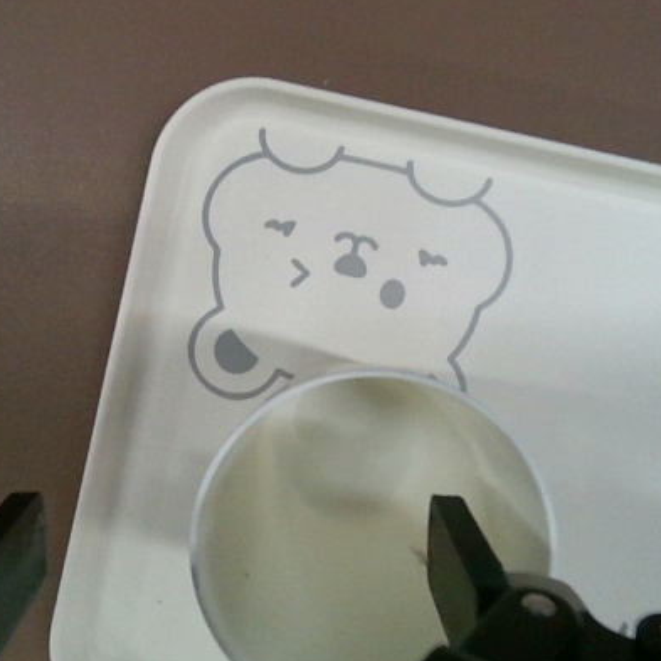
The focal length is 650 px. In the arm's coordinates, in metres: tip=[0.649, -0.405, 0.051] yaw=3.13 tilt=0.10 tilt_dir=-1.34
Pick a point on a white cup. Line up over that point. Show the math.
White cup: pixel (311, 513)
Where the gripper would land: (236, 531)
Gap right in the image ≈ 0.020 m
Gap up in the image ≈ -0.010 m, after correcting for the viewing angle (in raw pixels, the point is above the landing spot)
Image right, in the arm's axes = (cos(yaw), sin(yaw)) = (cos(3.13), sin(3.13)) = (-1.000, 0.012)
Image up, in the arm's axes = (-sin(yaw), cos(yaw)) = (-0.012, -1.000)
Move = gap right × image right + gap up × image up = 0.020 × (-1.000, 0.012) + (-0.010) × (-0.012, -1.000) = (-0.020, 0.010) m
New position = tip + move = (0.649, -0.405) + (-0.020, 0.010) = (0.629, -0.395) m
Distance to move = √((-0.020)² + 0.010²) = 0.022 m
Lined up before the move (within 0.02 m)? 0.022 ≥ 0.02, so no
